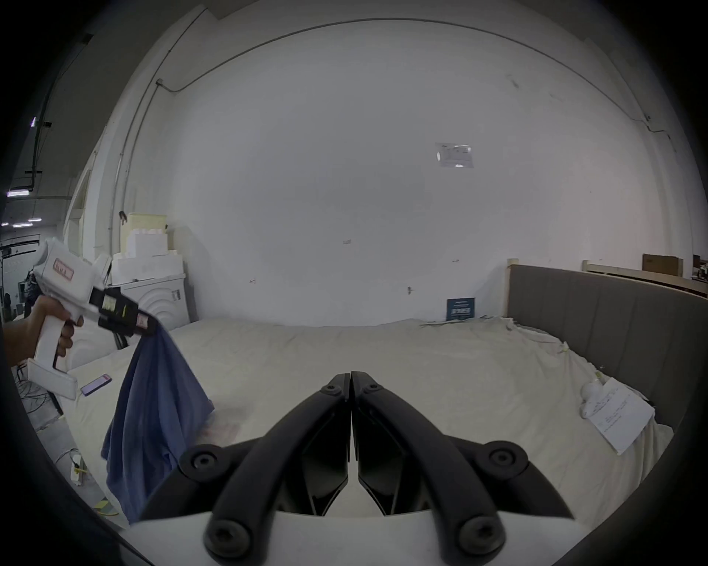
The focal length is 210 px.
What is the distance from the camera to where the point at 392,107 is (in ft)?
3.320

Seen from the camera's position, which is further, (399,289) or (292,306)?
(292,306)

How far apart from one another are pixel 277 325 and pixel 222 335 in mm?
342

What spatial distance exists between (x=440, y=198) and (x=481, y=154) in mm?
446

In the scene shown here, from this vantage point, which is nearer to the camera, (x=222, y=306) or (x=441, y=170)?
(x=441, y=170)

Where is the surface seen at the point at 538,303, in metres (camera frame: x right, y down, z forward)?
(0.820, 0.086, 0.694)

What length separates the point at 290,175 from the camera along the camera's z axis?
1162 millimetres

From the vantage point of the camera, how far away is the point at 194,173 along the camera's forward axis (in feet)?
4.120

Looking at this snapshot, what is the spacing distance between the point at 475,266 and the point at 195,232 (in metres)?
1.991

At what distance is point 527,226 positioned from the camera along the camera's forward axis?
1006 mm

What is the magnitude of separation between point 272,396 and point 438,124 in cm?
159.4

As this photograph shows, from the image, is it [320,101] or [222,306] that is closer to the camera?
[320,101]

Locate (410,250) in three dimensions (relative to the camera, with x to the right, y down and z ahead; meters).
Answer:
(0.315, -0.184, 1.134)

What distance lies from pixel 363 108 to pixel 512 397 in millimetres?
1600

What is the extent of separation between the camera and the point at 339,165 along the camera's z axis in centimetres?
111.6

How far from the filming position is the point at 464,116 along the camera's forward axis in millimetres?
954

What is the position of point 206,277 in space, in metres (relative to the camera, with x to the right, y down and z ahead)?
(-1.126, -0.049, 1.346)

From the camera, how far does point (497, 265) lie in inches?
42.23

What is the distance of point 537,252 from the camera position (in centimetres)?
101.6

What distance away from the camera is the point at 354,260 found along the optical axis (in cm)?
118.3

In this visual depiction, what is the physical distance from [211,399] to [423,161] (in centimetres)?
146.3
